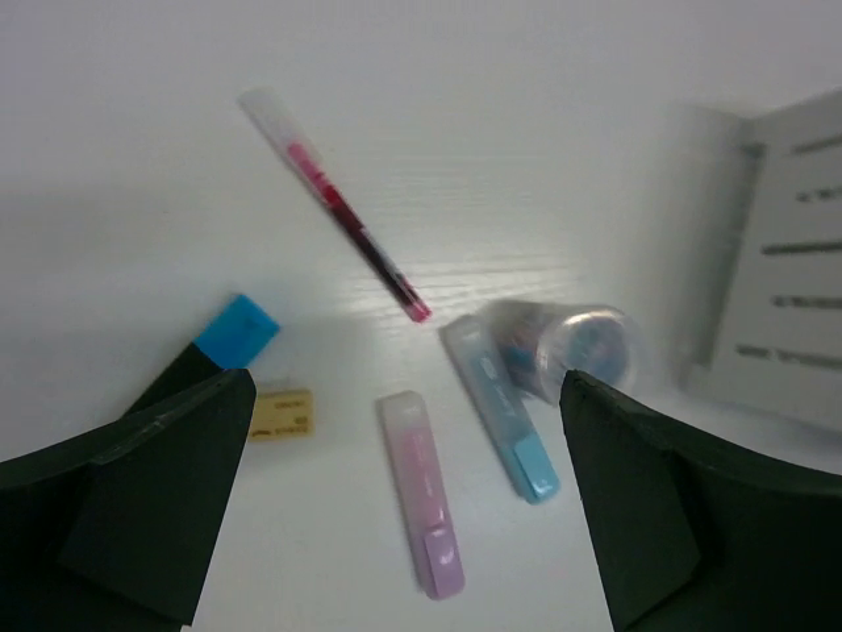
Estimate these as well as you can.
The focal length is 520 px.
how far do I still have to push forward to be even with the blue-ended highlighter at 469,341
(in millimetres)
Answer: Roughly 90 mm.
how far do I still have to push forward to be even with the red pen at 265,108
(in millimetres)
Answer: Roughly 158 mm.
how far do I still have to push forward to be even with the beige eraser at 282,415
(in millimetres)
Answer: Roughly 43 mm.
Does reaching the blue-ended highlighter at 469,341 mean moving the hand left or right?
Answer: The blue-ended highlighter at 469,341? right.
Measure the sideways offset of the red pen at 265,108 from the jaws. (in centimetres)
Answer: My estimate is 7.2 cm to the left.
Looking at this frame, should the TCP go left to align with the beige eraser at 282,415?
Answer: yep
